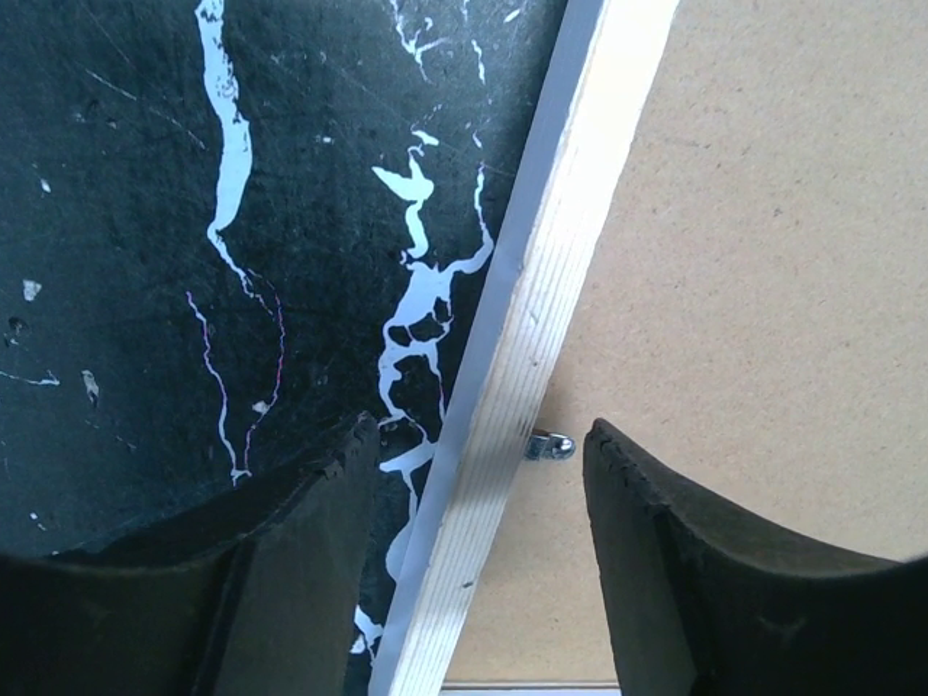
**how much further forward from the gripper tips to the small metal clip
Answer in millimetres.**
9 mm

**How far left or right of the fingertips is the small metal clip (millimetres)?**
19 mm right

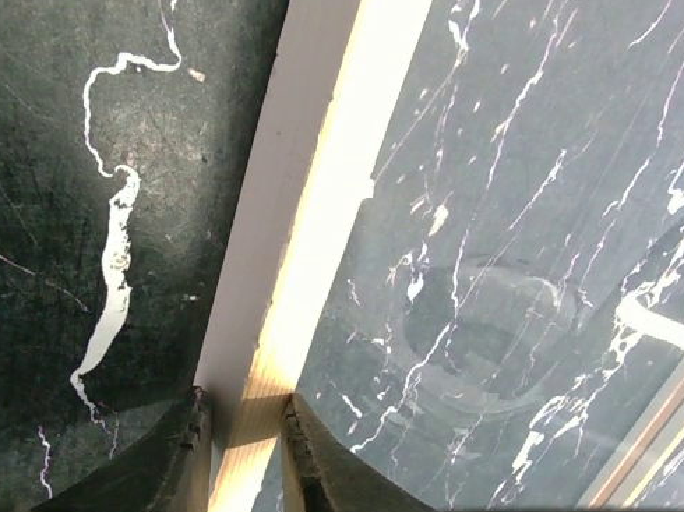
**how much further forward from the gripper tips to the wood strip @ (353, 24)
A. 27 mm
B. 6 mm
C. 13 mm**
A

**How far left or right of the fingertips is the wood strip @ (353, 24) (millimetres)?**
20 mm right

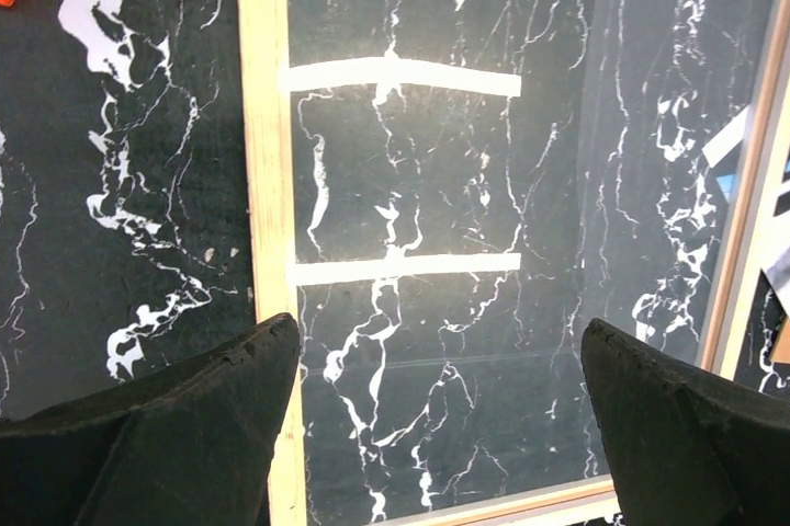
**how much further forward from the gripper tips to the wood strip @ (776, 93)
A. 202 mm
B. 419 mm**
A

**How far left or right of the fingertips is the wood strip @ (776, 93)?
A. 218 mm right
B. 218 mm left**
A

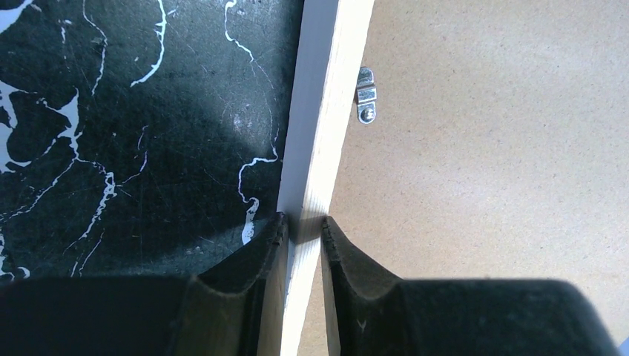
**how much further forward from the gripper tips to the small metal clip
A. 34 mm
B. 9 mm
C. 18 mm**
A

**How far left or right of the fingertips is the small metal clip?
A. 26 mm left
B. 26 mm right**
B

